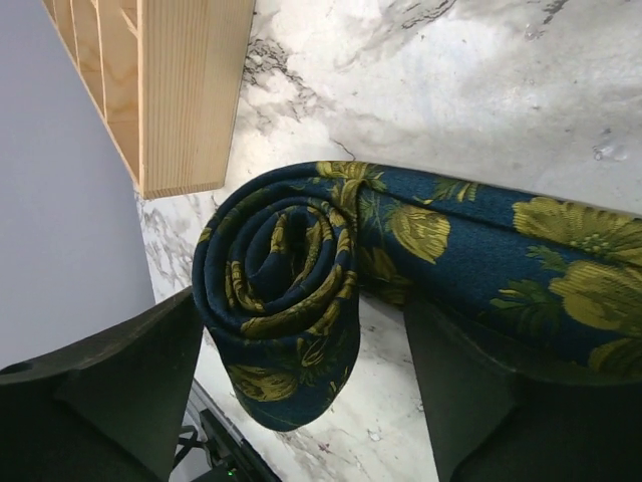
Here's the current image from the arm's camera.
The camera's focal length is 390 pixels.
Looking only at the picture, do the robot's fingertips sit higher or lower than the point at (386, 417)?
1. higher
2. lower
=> 1.
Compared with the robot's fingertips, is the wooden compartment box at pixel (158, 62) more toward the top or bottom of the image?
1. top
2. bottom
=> 1.
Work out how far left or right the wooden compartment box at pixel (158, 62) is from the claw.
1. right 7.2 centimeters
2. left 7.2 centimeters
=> 2.
